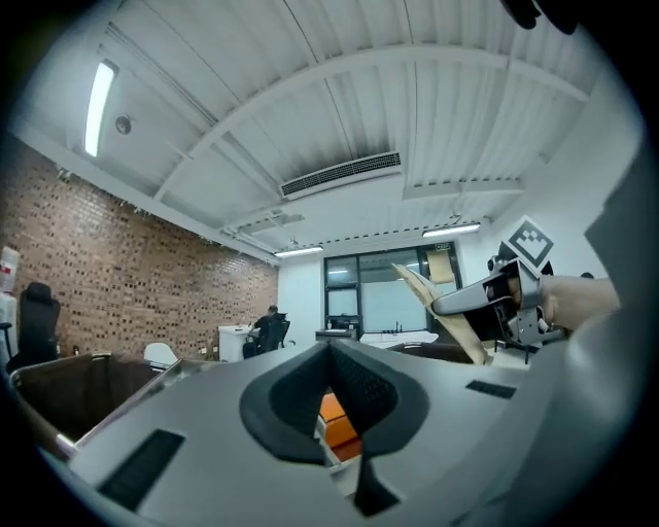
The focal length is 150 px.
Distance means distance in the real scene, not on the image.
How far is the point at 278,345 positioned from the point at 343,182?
10.295 ft

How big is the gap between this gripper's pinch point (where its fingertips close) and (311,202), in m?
2.436

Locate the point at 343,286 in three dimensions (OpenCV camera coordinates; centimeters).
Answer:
(42.7, 80.8, 500.5)

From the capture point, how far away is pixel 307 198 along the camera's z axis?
221.4cm

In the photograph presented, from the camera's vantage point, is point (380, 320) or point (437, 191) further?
point (380, 320)

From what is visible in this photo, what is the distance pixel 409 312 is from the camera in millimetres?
4170

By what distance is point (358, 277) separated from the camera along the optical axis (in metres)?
4.939

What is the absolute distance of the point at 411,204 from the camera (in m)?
3.022

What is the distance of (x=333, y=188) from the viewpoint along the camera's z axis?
2067 mm

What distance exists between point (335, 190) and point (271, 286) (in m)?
4.208

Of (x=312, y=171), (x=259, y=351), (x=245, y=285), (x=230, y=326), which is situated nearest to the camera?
(x=312, y=171)

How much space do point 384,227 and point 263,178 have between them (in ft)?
10.411

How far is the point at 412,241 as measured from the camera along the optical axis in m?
4.501

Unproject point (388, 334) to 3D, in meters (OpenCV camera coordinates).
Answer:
(1.627, 2.016, 3.970)

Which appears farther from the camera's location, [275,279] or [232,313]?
[275,279]

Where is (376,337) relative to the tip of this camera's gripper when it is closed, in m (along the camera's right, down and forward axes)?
(1.183, 1.899, 3.610)

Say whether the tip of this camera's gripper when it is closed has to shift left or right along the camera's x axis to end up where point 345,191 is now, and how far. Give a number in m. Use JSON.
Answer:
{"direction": "right", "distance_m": 0.208}

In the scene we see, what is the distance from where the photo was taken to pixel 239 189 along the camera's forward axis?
2.461 m

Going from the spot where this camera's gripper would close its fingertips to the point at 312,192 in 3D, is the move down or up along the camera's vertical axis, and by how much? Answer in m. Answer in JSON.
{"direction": "up", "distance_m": 1.061}

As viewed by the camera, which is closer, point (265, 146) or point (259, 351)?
point (265, 146)

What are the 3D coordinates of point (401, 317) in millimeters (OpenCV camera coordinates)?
(2079, 1642, 4213)

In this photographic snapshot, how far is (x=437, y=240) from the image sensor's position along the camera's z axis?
13.895 ft

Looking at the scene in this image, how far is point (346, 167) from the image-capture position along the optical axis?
5.769 ft

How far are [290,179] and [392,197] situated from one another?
167.2 centimetres

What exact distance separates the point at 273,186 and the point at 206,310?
9.975ft

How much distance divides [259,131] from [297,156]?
0.625 meters

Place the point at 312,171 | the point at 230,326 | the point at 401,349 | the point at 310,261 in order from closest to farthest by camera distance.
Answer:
the point at 401,349 → the point at 312,171 → the point at 230,326 → the point at 310,261
